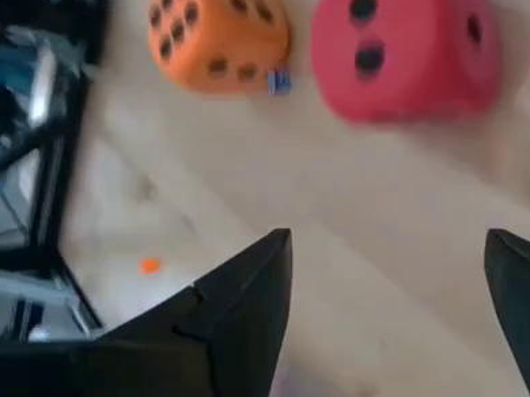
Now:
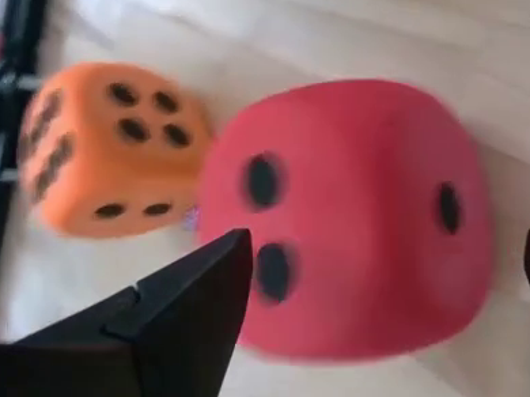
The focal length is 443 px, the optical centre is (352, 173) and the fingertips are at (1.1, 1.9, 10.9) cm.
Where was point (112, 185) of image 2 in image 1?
[226, 41]
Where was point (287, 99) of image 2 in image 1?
out of view
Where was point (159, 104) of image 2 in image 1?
out of view
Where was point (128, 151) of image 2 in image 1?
[236, 16]
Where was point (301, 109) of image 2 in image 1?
out of view
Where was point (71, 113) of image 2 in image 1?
out of view
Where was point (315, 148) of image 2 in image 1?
out of view
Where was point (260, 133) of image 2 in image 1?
out of view
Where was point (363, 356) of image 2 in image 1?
[419, 115]
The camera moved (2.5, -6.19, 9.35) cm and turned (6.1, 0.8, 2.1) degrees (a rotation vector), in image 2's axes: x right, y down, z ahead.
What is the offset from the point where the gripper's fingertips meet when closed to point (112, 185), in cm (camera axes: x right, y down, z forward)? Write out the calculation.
Match in image 1: (226, 41)
Lens distortion: small
With the camera's turn undone = (226, 41) rotated by (-6.1, -0.8, -2.1) degrees = (219, 95)
Shift in x = 219 - 112 = 107 px
Pixels from centre = 219 - 352 = -133 px
Depth = (focal length × move right - pixels from centre × move ahead) / shift = (443 × 2.5 - (-133) × 9.35) / 107 = (1107.5 - (-1243.55)) / 107 = 2351.05 / 107 = 22.0 cm
Right of the camera ≈ -12.1 cm
Down from the camera ≈ 0.6 cm
From the fingertips = (right, down, depth) - fingertips = (-12.1, 0.6, 22.0) - (1.1, 1.9, 10.9) = (-13.2, -1.3, 11.1) cm
Would closing now pinch that exact spot? no
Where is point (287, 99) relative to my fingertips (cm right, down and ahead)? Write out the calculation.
Match in image 1: out of view, so can't triangulate
Depth by eye ≈ 13.3 cm
Right of the camera = (x - centre x) × depth / focal length = (287 - 352) × 13.3 / 443 = -2.0 cm
Down from the camera = (y - centre y) × depth / focal length = (99 - 173) × 13.3 / 443 = -2.2 cm
From the fingertips = (right, down, depth) - fingertips = (-2.0, -2.2, 13.3) - (1.1, 1.9, 10.9) = (-3.1, -4.1, 2.4) cm
Would closing now pinch that exact spot? no
